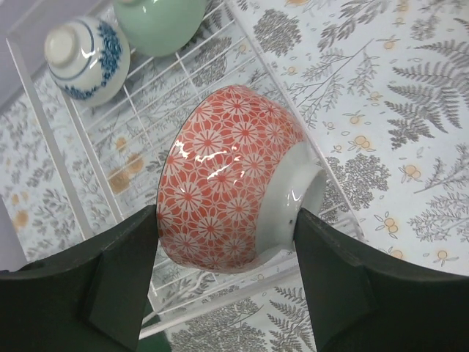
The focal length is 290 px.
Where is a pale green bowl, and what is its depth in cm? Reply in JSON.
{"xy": [158, 27], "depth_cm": 31.5}
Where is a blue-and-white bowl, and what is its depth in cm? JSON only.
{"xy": [86, 51], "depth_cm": 33.8}
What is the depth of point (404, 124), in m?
0.31
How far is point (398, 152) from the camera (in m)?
0.31
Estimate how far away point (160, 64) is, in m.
0.41
